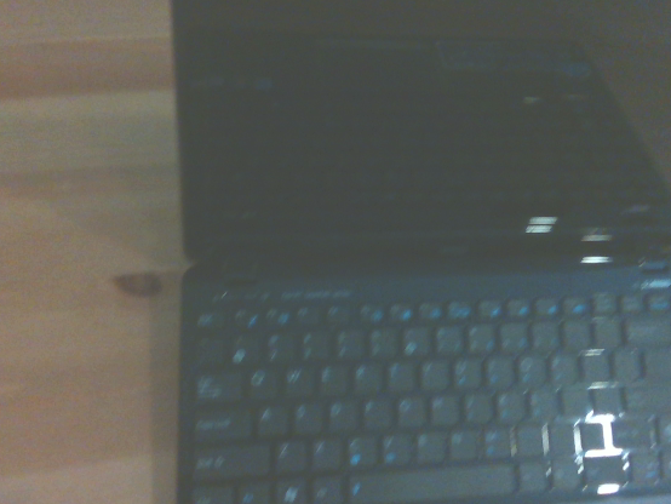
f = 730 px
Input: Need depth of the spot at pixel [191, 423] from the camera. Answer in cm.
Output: 36.6cm
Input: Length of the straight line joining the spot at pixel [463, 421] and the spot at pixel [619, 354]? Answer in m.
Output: 0.097m
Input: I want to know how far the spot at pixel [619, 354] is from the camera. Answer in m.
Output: 0.405m
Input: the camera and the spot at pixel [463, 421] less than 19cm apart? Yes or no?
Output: no
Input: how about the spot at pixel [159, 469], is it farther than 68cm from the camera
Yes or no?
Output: no
